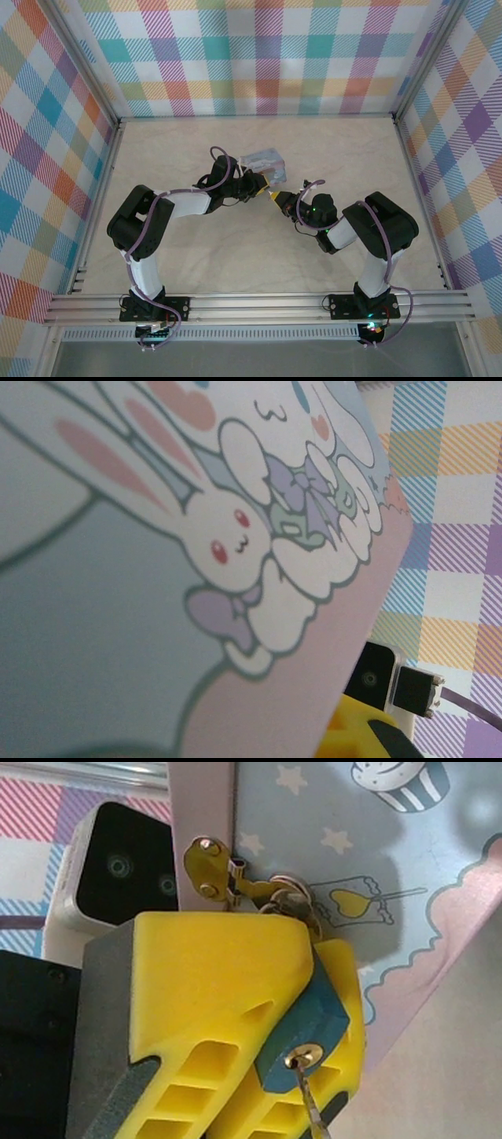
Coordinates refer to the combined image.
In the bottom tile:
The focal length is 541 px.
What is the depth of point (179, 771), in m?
0.11
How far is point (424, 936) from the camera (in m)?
0.12
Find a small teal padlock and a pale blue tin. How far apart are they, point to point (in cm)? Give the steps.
Small teal padlock: pixel (310, 1016), depth ≈ 10.5 cm
Pale blue tin: pixel (441, 806), depth ≈ 9.3 cm
Gap across the image ≈ 4.4 cm
Depth gap = 10.5 - 9.3 = 1.2 cm
Straight-line distance = sqrt(gap across the image^2 + depth gap^2) = sqrt(4.4^2 + 1.2^2) = 4.6 cm
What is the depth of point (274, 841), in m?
0.11
